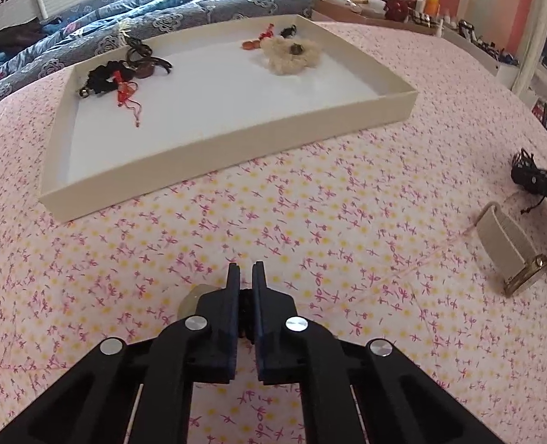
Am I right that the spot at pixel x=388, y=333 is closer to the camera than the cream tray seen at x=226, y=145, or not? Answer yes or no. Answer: yes
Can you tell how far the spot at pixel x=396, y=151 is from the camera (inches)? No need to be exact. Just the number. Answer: 9
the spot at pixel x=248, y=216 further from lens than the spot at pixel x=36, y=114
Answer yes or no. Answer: no
